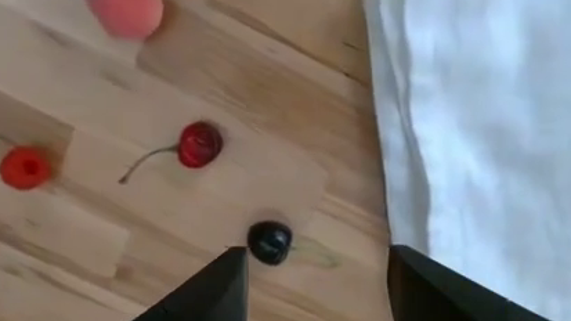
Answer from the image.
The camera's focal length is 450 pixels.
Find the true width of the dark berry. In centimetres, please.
2.3 cm.
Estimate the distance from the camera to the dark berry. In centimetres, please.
23.8 cm.
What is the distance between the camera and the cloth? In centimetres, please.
21.6 cm.
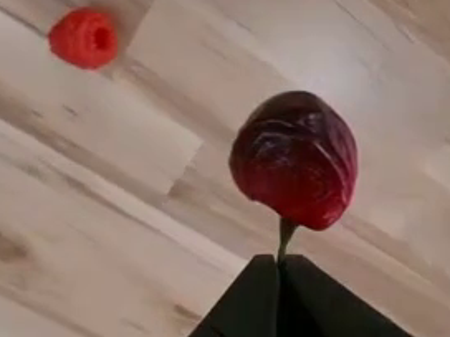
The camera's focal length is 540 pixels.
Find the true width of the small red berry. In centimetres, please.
2.7 cm.
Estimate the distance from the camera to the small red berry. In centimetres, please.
20.3 cm.
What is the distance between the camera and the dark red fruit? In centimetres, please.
10.4 cm.
